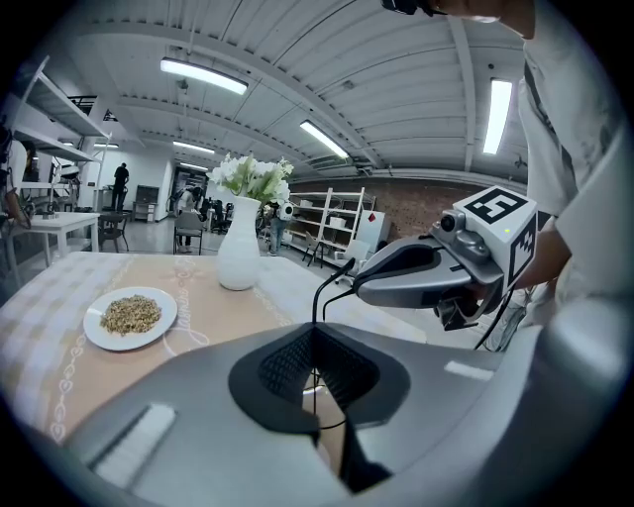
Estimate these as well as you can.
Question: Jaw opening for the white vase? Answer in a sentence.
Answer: From the image, the width of the white vase is estimated at 7.7 cm.

